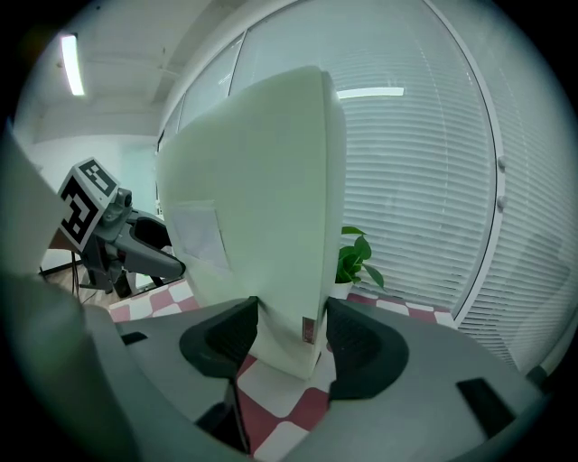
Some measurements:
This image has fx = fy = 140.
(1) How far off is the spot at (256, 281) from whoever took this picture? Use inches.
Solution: 3.8 inches
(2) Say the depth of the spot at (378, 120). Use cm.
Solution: 28.2 centimeters
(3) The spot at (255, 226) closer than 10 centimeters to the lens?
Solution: yes
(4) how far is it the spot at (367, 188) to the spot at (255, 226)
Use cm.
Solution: 37.5 centimeters
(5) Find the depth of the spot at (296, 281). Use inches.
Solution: 3.2 inches
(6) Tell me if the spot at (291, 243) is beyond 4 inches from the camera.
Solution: no
